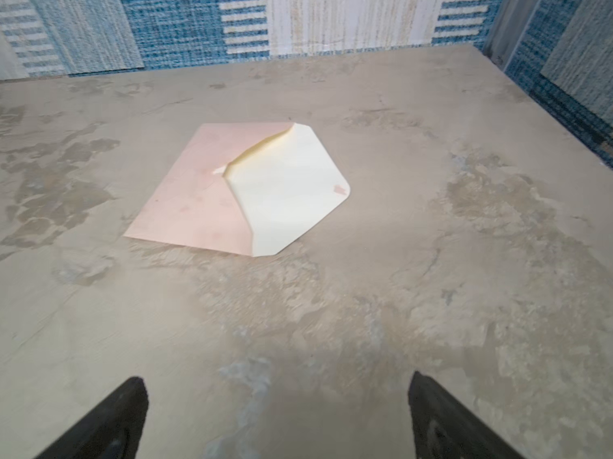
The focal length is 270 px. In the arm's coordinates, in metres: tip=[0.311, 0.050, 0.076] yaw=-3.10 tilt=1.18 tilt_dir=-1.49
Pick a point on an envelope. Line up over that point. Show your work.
Envelope: at (253, 183)
Going straight down, the gripper lands at: (286, 428)
Error right in the image ≈ -0.026 m
Error up in the image ≈ 0.176 m
Image right, in the arm's axes = (cos(yaw), sin(yaw)) = (cos(-3.10), sin(-3.10)) = (-0.999, -0.042)
Image up, in the arm's axes = (-sin(yaw), cos(yaw)) = (0.042, -0.999)
Move = error right · image right + error up · image up = -0.026 · (-0.999, -0.042) + 0.176 · (0.042, -0.999) = (0.033, -0.175) m
New position = tip + move = (0.311, 0.050) + (0.033, -0.175) = (0.344, -0.125) m
Distance to move = √(0.033² + (-0.175)²) = 0.178 m
Lined up before moving (within 0.02 m)? 0.178 ≥ 0.02, so no
